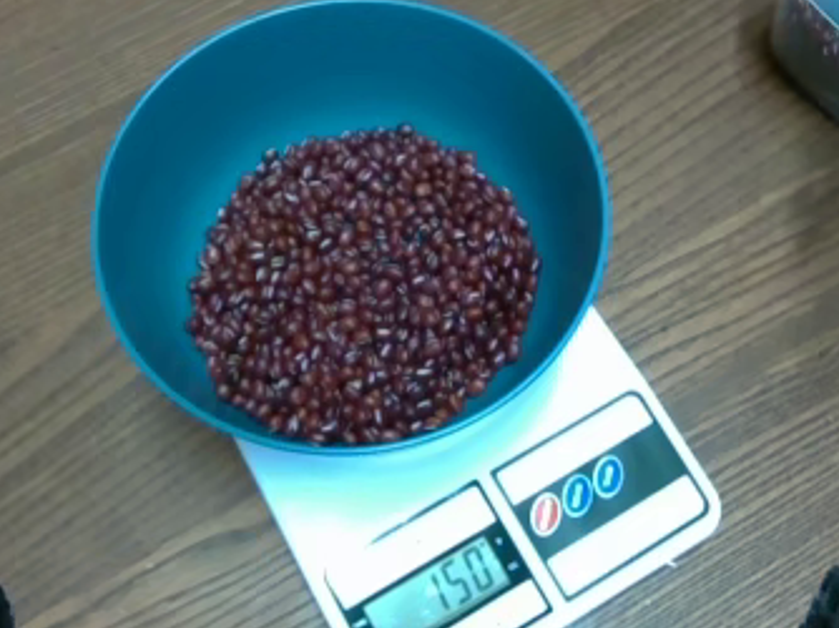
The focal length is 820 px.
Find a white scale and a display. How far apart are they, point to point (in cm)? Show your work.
White scale: at (476, 533), depth ~ 30.8 cm
Display: at (458, 581), depth ~ 30.3 cm
Offset in the image plane ~ 1.8 cm
Depth offset = 30.8 - 30.3 = 0.5 cm
Total distance = sqrt(offset in the image plane**2 + depth offset**2) = sqrt(1.8**2 + 0.5**2) = 1.9 cm
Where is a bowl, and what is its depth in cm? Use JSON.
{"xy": [347, 64], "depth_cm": 31.5}
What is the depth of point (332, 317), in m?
0.31
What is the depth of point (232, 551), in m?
0.33
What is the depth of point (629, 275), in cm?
36.6
